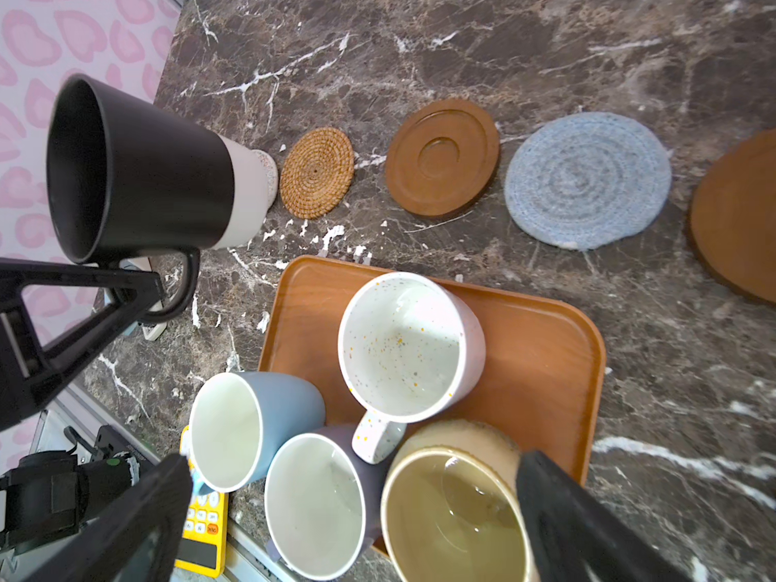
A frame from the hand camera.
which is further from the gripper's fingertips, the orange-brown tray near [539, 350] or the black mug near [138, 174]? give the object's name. orange-brown tray
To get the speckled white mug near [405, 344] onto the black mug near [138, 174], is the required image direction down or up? up
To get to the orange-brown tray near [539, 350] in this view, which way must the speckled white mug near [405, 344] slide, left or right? right
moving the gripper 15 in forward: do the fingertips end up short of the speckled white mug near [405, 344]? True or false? false
